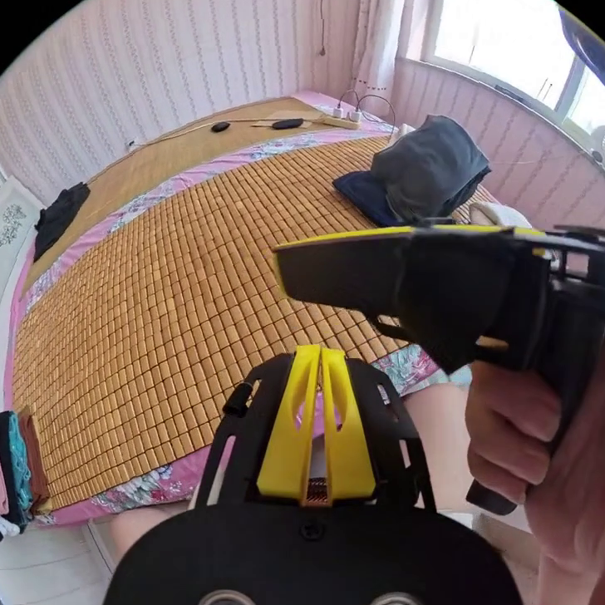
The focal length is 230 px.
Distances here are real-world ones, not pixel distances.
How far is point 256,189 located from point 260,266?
33.8 centimetres

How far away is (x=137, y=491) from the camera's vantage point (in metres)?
0.319

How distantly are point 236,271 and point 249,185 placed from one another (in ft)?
1.230

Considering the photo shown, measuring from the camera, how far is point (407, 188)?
0.552m

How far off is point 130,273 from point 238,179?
476 mm

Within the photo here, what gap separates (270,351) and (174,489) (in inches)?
14.17

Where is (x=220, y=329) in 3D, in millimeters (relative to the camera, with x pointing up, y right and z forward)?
(-52, -171, 471)

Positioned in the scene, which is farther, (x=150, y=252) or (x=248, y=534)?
(x=150, y=252)

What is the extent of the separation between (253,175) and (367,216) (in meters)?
0.443

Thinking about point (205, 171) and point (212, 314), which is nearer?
point (212, 314)

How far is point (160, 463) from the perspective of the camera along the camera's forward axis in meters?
0.341

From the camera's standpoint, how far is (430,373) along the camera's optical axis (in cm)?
42.6

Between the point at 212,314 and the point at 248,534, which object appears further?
the point at 212,314

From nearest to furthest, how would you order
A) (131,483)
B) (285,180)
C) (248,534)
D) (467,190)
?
(248,534)
(131,483)
(467,190)
(285,180)

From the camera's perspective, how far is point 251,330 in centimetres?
46.3

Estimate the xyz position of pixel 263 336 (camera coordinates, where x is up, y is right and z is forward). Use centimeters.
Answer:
(-6.6, -7.7, 45.4)

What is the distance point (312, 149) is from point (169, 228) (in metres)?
0.617

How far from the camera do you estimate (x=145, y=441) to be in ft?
1.172

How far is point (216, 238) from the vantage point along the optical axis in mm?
620

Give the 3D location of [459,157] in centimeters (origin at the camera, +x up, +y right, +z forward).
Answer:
(39.4, 38.2, 46.0)

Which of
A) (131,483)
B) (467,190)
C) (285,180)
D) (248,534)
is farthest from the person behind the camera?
(285,180)

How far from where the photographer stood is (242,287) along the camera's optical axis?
1.709 ft

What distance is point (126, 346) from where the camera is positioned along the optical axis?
47.1cm
